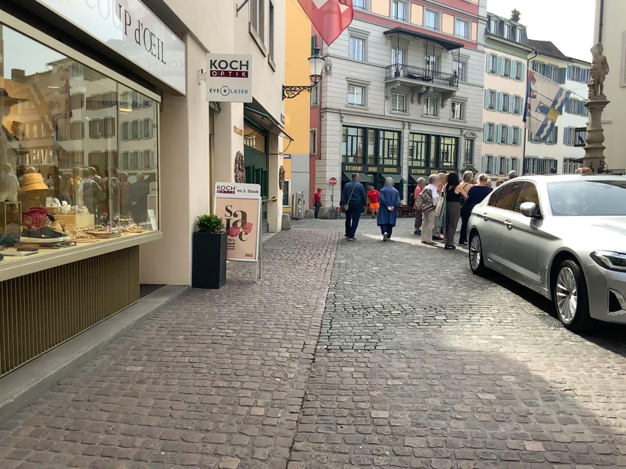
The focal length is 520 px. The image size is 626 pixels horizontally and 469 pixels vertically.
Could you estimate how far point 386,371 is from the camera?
374cm

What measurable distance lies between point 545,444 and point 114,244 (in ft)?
11.0

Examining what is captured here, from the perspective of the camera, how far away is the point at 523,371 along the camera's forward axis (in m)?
3.64

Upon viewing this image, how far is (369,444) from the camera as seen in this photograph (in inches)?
107

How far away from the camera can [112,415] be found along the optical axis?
9.80ft

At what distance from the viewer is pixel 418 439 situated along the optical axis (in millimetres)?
2744

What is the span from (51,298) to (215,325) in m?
1.58

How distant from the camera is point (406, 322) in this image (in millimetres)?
4961

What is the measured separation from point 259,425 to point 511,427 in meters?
1.38

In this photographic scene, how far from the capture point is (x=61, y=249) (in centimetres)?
358

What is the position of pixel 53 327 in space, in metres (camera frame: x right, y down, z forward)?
(-1.84, 0.67, 3.77)

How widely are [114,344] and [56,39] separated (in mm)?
2337

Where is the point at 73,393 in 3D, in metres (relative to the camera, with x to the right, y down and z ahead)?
(-1.48, 1.00, 3.28)

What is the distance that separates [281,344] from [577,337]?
251 cm

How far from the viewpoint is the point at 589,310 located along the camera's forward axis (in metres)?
4.36

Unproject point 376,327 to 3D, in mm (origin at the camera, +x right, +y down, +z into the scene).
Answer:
(640, 863, 4844)

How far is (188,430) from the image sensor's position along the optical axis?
2.85 meters
